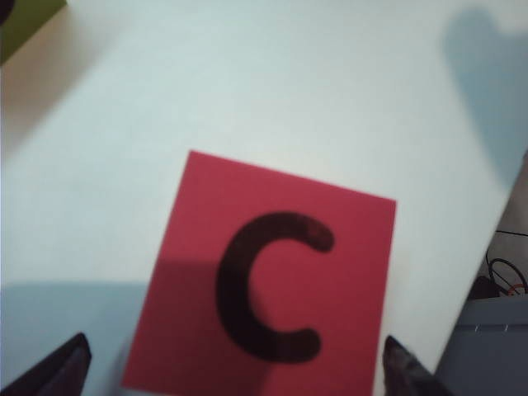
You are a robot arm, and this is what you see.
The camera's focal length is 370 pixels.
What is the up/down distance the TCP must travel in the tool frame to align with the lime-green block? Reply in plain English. 72 mm up in the wrist view.
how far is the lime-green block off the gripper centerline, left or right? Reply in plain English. Maybe 77 mm to the left.
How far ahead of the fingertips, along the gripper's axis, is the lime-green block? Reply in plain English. About 82 mm.
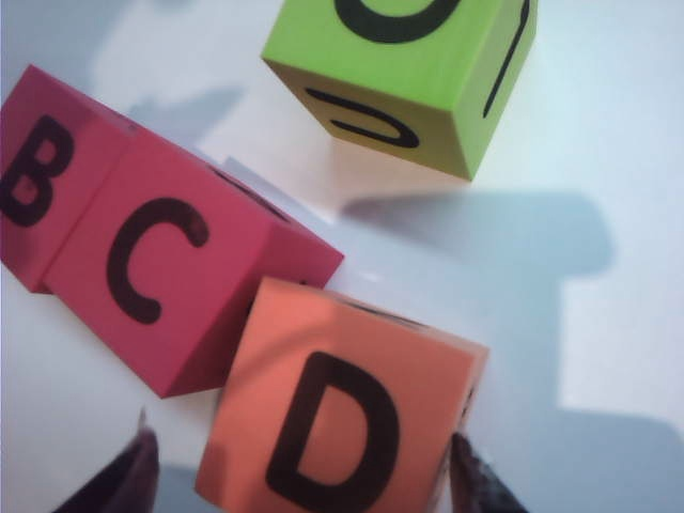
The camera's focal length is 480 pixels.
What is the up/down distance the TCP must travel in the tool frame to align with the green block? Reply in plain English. 59 mm up in the wrist view.
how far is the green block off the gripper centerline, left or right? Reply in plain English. Maybe 21 mm to the right.
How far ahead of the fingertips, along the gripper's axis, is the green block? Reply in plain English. About 49 mm.
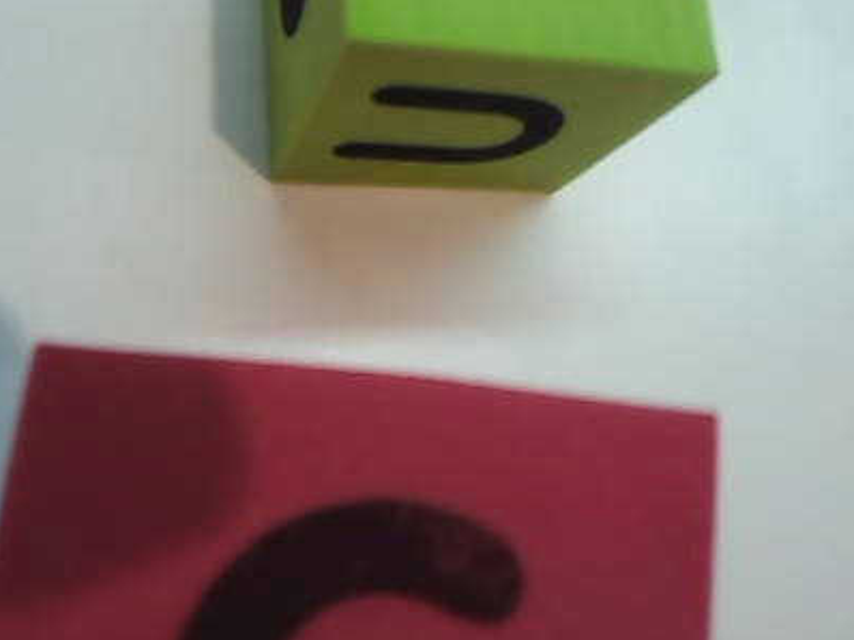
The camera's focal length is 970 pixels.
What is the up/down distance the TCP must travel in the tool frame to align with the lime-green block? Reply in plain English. 42 mm up in the wrist view.
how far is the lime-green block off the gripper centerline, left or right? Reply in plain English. Maybe 12 mm to the right.
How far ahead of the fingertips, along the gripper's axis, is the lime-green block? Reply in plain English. About 51 mm.
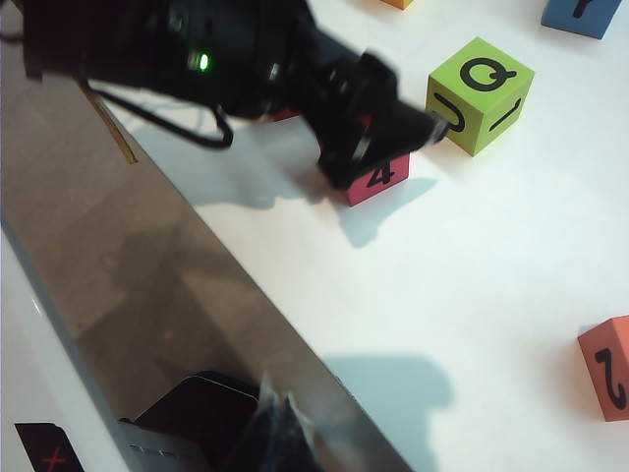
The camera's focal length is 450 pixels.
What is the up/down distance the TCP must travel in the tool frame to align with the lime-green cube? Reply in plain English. 6 mm up in the wrist view.
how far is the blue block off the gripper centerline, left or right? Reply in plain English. Maybe 216 mm to the right.
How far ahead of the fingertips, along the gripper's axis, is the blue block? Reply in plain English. About 343 mm.
